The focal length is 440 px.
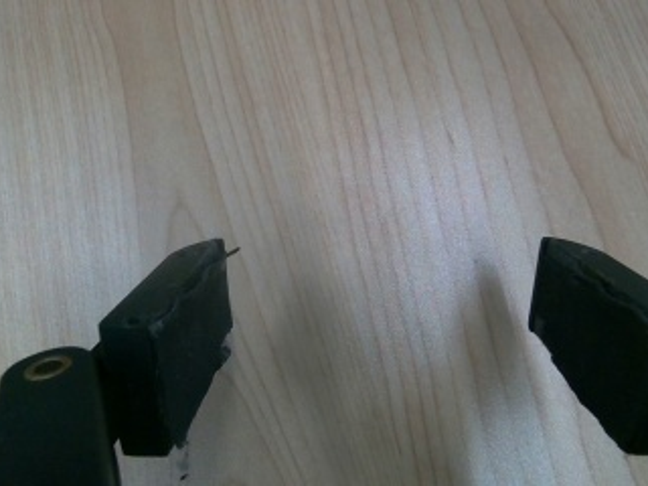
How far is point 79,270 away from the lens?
0.12 m

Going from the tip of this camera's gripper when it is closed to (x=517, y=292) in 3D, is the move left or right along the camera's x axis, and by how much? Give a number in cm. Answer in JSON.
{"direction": "right", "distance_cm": 3.8}

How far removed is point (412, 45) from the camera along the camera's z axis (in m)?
0.13

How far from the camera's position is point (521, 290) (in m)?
0.12

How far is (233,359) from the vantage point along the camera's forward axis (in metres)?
0.12

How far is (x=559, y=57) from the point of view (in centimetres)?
12.8

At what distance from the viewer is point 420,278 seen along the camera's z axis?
11.9 cm

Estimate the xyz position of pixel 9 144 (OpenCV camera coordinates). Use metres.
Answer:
(-0.092, -0.029, 0.132)

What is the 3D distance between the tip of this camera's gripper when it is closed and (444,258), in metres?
0.02

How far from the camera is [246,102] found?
0.13m

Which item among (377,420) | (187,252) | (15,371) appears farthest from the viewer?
(377,420)

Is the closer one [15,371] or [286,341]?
[15,371]

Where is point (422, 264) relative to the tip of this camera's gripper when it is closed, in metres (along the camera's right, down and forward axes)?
(0.013, -0.003, 0.008)

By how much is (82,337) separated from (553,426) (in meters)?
0.13

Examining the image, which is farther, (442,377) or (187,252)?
(442,377)

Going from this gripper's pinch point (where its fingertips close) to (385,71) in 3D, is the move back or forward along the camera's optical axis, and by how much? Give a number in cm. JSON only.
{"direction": "forward", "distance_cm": 1.8}

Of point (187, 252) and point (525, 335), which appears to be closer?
point (187, 252)

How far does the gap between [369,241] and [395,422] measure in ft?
0.16

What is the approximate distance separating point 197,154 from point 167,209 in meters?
0.02

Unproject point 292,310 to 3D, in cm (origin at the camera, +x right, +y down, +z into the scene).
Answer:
(-0.8, 1.8, 11.9)

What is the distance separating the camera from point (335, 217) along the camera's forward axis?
4.85 inches

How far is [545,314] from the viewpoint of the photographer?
87mm

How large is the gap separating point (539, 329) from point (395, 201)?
2.01 inches

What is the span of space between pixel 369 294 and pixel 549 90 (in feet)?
0.26

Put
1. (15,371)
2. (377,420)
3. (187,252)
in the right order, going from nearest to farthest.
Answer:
(15,371) → (187,252) → (377,420)

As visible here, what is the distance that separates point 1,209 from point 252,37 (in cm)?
8.8

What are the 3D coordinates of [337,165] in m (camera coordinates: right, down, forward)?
(0.004, -0.022, 0.126)
